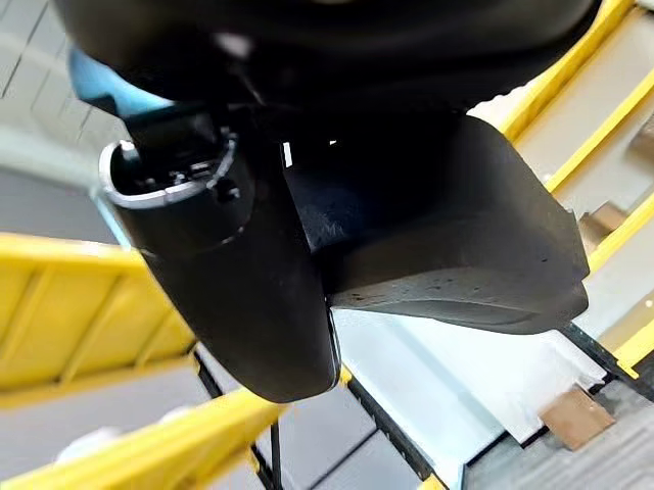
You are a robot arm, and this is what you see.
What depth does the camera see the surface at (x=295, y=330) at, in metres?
~0.079m.
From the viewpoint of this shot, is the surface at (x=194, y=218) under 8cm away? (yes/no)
Yes.
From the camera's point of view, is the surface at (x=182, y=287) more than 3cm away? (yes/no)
Yes.
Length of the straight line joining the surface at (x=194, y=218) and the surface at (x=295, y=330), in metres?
~0.039m.
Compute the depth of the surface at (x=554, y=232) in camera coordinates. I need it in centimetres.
~9.2cm.
